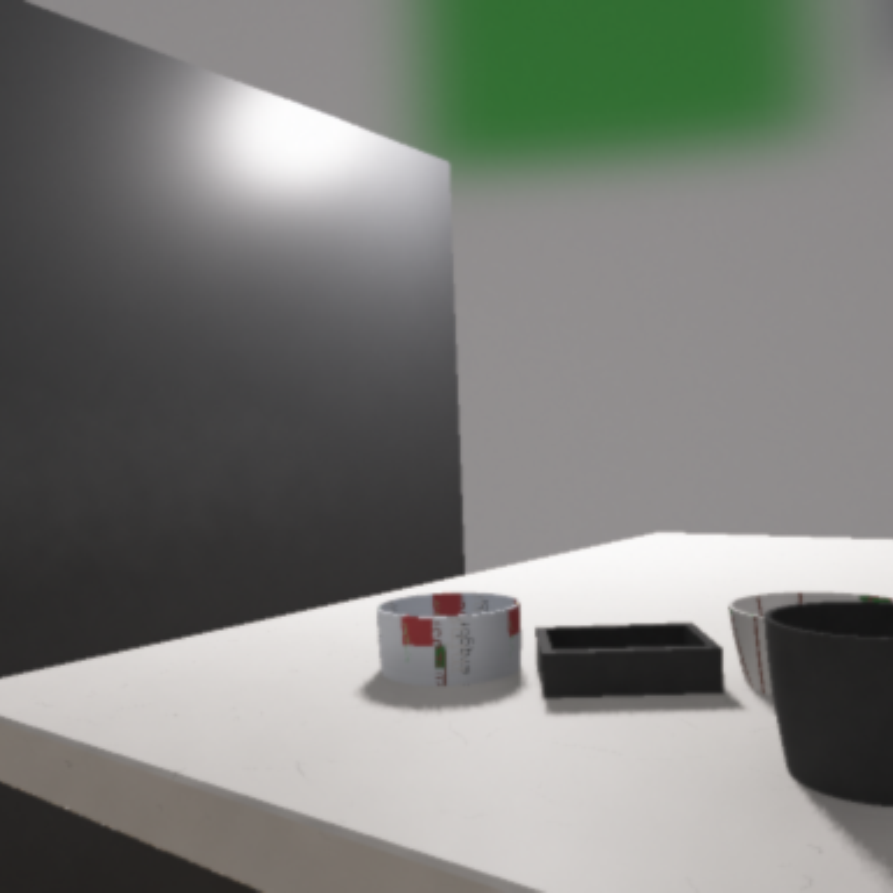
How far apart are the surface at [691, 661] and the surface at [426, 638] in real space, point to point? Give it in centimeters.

12 cm

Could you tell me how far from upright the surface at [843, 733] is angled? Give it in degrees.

7 deg

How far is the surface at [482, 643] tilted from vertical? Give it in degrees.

1 deg

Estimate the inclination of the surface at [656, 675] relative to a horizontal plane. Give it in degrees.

90 deg

